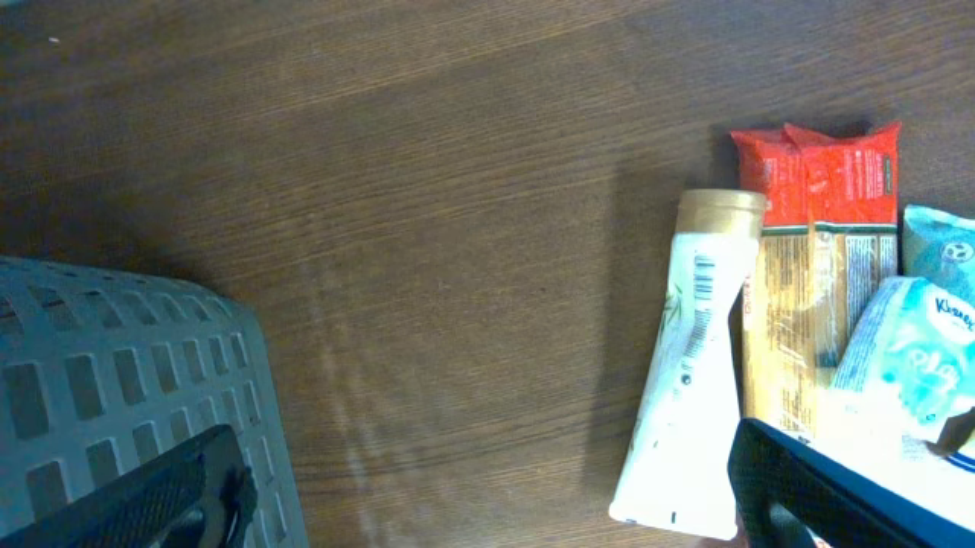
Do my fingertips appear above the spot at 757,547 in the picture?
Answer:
yes
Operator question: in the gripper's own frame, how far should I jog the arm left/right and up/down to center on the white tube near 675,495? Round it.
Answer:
right 12 centimeters; down 19 centimeters
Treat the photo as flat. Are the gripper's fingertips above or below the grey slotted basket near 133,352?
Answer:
below
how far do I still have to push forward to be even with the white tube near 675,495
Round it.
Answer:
15 centimeters
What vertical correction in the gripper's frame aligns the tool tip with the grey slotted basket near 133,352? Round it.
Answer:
down 6 centimeters
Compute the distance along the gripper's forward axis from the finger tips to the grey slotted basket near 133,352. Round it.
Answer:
11 centimeters
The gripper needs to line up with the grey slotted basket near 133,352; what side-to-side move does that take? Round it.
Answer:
left 16 centimeters
